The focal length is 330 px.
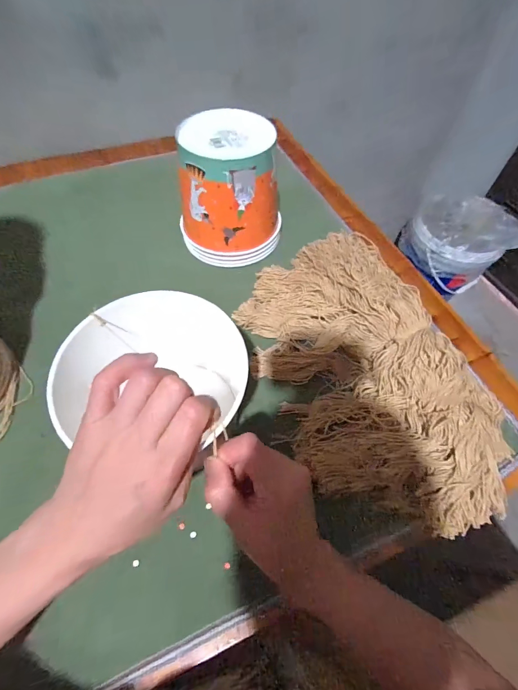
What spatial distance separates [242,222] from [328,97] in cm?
78.0

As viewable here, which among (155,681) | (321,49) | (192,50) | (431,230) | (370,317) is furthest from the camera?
(431,230)

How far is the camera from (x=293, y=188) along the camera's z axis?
65.0 centimetres

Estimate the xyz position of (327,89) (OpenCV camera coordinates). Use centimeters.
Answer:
(19.8, -74.2, 94.4)

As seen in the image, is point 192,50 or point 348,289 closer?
point 348,289

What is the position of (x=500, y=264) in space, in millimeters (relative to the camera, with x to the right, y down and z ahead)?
(981, -326, 1322)

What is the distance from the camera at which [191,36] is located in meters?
0.626

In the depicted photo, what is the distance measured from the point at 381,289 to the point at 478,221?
896 millimetres

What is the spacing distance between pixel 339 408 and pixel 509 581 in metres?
0.520

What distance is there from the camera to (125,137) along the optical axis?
0.666 meters

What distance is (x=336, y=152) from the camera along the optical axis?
107.5 cm

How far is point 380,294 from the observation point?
397 millimetres

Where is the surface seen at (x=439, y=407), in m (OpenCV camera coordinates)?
(0.188, 0.065, 0.338)

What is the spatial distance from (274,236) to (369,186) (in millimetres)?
801

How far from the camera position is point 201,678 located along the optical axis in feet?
0.987

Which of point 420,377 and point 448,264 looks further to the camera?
point 448,264

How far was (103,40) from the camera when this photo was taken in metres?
0.568

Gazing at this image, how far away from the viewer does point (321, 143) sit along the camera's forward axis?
105.7 cm

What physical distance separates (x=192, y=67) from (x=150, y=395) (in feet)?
2.458

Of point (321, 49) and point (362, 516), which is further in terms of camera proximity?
point (321, 49)

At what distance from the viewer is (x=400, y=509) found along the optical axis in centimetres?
32.0

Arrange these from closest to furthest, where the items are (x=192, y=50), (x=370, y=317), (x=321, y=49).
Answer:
1. (x=370, y=317)
2. (x=192, y=50)
3. (x=321, y=49)

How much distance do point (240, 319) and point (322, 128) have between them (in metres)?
0.894
